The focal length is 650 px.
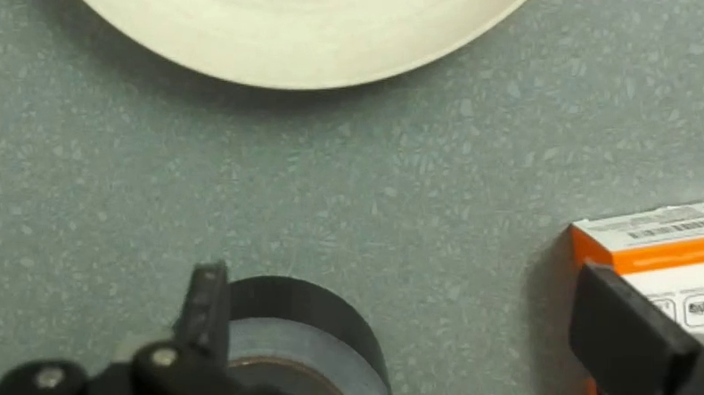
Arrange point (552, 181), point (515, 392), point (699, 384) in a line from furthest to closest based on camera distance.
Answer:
point (515, 392)
point (552, 181)
point (699, 384)

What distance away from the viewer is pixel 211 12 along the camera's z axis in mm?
278

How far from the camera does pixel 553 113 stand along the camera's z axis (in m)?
0.31

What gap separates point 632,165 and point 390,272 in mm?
120

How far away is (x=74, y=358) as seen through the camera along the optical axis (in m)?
0.33

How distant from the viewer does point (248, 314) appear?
0.907 feet

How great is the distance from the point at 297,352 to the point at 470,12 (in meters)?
0.16

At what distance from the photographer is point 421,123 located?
0.31 m

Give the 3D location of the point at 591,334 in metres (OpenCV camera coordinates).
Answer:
(0.054, 0.032, 0.158)

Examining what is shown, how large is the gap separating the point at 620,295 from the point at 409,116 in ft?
0.57

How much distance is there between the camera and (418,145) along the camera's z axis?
1.015ft

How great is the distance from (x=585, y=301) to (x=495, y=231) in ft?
0.53

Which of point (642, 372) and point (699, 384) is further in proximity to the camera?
point (642, 372)

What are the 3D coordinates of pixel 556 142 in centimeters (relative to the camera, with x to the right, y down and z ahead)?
(9.2, -2.5, 31.2)

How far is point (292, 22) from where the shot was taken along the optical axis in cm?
28.3

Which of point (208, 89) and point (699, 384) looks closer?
point (699, 384)

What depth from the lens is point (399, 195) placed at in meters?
0.31

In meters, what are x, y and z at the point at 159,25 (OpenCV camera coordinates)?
(-0.080, -0.072, 0.265)

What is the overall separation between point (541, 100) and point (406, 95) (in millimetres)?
60

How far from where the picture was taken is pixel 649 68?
0.31 metres

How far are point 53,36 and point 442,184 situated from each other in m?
0.19

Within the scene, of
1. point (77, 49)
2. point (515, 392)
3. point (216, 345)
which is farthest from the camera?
point (515, 392)

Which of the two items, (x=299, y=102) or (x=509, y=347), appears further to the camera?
(x=509, y=347)
